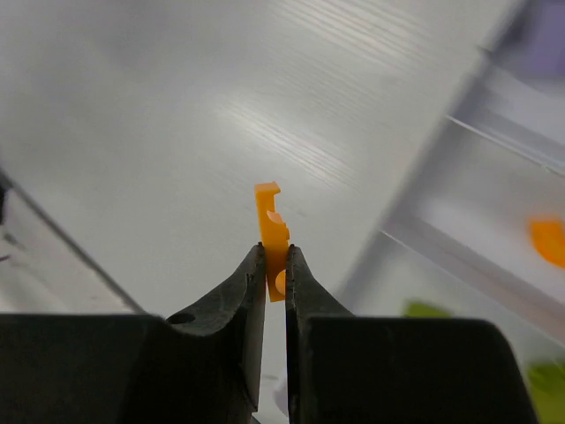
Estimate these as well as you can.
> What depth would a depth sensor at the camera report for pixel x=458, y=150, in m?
~0.224 meters
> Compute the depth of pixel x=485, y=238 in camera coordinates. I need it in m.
~0.226 meters
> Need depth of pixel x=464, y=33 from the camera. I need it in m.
~0.211 meters
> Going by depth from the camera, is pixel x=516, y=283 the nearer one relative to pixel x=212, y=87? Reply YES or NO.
YES
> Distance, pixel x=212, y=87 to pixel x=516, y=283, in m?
~0.286 meters
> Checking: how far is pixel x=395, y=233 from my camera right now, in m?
~0.237 meters
